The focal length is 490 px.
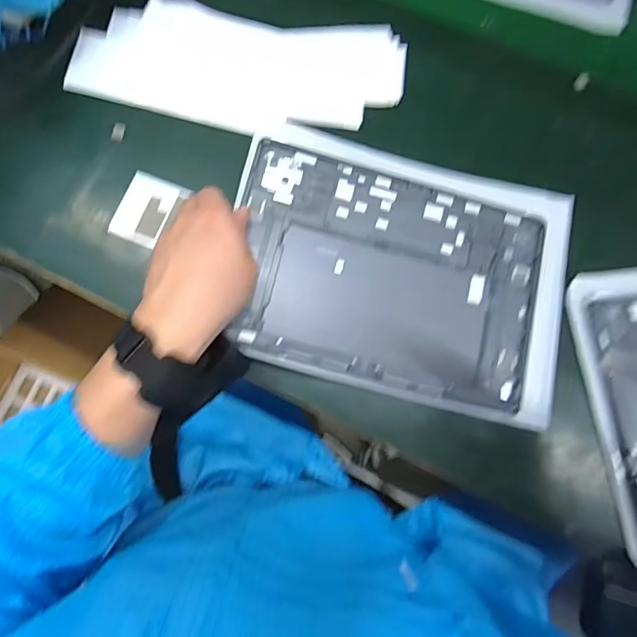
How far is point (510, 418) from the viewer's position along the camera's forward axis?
412mm

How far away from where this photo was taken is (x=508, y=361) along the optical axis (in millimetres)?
422

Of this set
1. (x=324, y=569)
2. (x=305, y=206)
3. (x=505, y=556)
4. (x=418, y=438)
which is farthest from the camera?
(x=505, y=556)

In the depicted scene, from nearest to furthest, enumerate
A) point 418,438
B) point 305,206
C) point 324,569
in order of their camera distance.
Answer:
point 324,569 < point 305,206 < point 418,438

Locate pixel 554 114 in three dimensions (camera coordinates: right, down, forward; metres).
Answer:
(0.224, -0.197, 0.465)

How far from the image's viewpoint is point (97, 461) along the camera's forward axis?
29.2 centimetres

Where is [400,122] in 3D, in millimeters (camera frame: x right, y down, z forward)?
(76, -183, 440)

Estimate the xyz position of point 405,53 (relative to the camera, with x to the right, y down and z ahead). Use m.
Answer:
(0.083, -0.256, 0.447)

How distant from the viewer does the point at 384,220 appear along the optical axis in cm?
40.8

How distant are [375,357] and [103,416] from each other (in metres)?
0.205

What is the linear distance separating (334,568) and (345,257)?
0.706ft

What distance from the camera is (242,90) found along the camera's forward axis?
0.441m

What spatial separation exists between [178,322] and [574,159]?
0.394 metres

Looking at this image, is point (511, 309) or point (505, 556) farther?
point (505, 556)

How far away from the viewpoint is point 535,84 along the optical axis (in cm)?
46.6

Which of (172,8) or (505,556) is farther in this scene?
(505,556)

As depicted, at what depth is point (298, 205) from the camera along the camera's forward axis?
392 millimetres

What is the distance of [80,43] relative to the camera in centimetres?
42.2

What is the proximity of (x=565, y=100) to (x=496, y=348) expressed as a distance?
0.257m

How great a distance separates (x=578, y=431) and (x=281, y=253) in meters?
0.280

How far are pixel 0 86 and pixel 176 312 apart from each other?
12.97 inches

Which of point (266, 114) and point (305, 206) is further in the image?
point (266, 114)

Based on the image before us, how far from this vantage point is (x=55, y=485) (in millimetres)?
279
